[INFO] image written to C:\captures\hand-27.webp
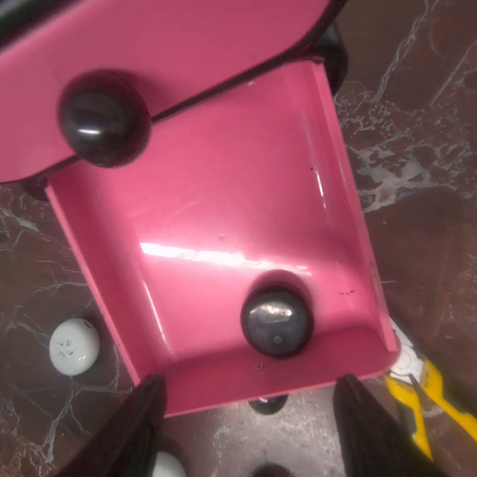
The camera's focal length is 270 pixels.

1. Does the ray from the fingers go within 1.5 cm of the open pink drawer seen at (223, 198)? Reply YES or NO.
NO
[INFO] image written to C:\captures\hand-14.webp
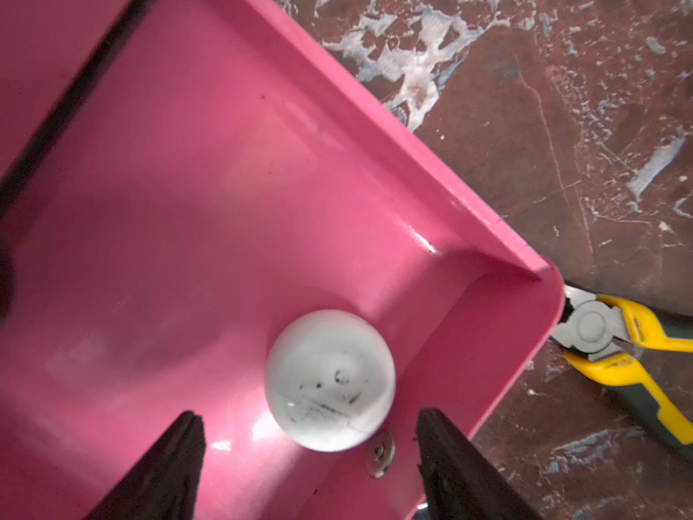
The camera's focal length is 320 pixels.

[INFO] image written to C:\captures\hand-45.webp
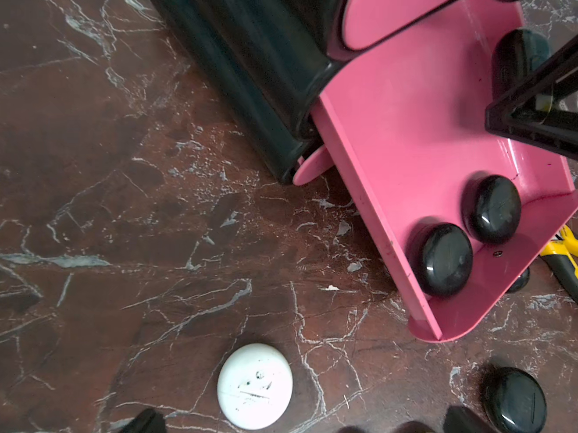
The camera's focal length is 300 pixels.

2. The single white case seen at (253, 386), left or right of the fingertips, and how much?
3.3 cm to the left
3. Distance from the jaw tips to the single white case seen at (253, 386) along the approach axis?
about 7.0 cm
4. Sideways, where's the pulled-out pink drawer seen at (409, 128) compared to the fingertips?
7.3 cm to the right
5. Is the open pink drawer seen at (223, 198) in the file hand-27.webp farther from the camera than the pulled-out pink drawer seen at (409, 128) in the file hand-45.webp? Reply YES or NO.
NO
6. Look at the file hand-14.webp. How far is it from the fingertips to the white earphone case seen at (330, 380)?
about 1.8 cm
